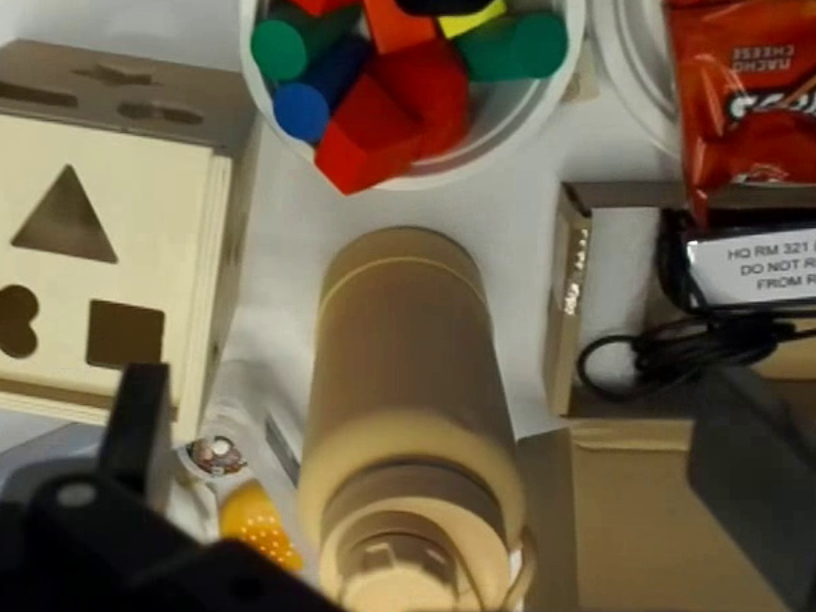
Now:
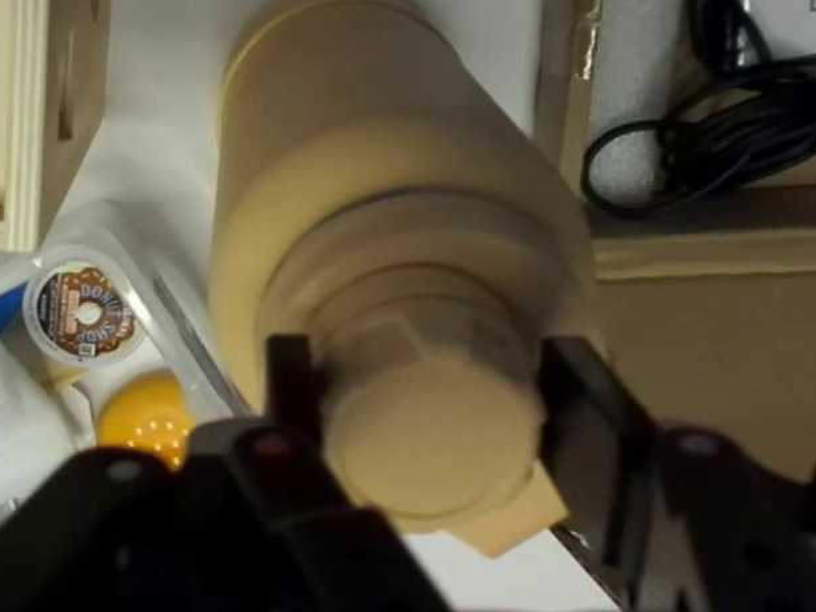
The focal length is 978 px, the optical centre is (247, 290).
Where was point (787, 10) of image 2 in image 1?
[724, 273]
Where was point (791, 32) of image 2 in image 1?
[727, 287]
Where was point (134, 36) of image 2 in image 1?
[261, 256]
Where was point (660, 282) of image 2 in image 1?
[631, 452]
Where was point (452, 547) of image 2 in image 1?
out of view
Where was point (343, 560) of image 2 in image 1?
on the gripper
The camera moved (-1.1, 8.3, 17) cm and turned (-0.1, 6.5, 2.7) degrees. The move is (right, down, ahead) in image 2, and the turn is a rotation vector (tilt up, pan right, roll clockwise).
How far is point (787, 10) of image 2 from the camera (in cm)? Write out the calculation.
Match in image 1: (724, 273)
Lens distortion: small
Corrected for the turn = (724, 273) rotated by (0.1, -6.5, -2.7) degrees = (592, 253)
Parallax in y = 253 - 10 = 243 px
Pixels from centre = 253 - 290 = -37 px
Depth = (focal length * move down - pixels from centre * move ahead) / parallax = (978 * 8.3 - (-37) * 17) / 243 = (8117.4 - (-629)) / 243 = 8746.4 / 243 = 36.0 cm
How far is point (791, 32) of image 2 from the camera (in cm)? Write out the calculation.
Match in image 1: (727, 287)
Lens distortion: small
Corrected for the turn = (727, 287) rotated by (0.1, -6.5, -2.7) degrees = (595, 266)
Parallax in y = 266 - 32 = 234 px
Pixels from centre = 266 - 290 = -24 px
Depth = (focal length * move down - pixels from centre * move ahead) / parallax = (978 * 8.3 - (-24) * 17) / 234 = (8117.4 - (-408)) / 234 = 8525.4 / 234 = 36.4 cm
